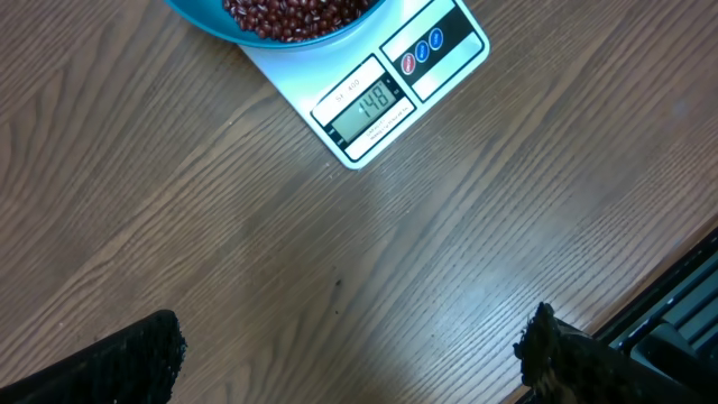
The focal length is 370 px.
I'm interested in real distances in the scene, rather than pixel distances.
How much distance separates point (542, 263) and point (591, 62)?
0.18 m

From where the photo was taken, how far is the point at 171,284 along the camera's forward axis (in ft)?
1.05

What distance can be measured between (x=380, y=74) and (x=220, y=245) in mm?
197

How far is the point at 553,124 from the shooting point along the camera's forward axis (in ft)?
1.03

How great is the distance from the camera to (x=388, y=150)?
31.2 centimetres

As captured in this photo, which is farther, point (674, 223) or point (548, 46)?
point (674, 223)

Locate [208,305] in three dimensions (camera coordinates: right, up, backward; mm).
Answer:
(-135, -91, -322)

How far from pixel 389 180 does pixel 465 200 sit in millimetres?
69

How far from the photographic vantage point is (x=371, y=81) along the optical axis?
28.5 cm

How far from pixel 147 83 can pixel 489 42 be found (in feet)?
0.94

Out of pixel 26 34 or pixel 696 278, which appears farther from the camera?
pixel 696 278

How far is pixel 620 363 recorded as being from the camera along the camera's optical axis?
0.221 feet

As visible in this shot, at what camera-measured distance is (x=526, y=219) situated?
32.3 cm

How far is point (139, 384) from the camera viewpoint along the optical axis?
81mm

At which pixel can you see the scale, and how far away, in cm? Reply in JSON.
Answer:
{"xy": [386, 101], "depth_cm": 29.1}

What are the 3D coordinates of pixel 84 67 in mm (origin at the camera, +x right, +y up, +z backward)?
(-225, 111, -295)

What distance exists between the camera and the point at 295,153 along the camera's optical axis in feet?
1.01
